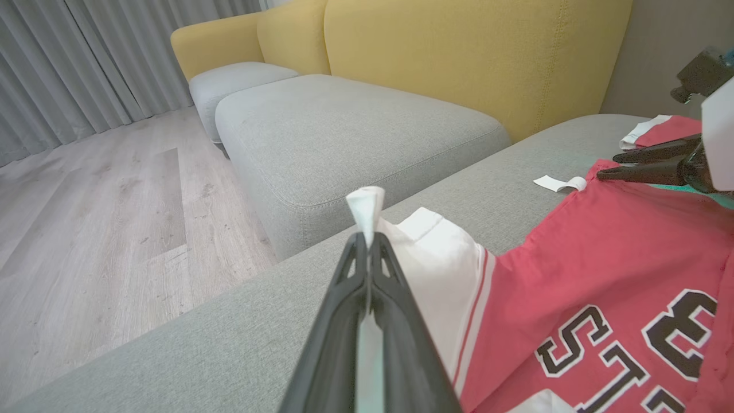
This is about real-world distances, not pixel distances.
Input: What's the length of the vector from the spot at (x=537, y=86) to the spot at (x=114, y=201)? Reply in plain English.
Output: Going straight from the spot at (x=537, y=86) to the spot at (x=114, y=201) covers 178 cm.
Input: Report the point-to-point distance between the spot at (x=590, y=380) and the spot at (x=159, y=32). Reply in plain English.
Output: The distance of the spot at (x=590, y=380) from the spot at (x=159, y=32) is about 356 cm.
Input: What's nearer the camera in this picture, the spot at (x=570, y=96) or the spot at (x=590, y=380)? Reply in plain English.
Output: Between the spot at (x=570, y=96) and the spot at (x=590, y=380), the lens is nearest to the spot at (x=590, y=380).
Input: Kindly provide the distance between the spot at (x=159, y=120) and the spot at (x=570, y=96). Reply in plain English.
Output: The estimated distance from the spot at (x=570, y=96) to the spot at (x=159, y=120) is 312 cm.
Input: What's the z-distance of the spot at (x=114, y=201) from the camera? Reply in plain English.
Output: The distance between the camera and the spot at (x=114, y=201) comes out to 133 cm.
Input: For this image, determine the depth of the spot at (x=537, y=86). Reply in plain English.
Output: Measured from the camera, the spot at (x=537, y=86) is 60 cm away.
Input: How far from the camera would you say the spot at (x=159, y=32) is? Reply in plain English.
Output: The distance between the camera and the spot at (x=159, y=32) comes out to 246 cm.
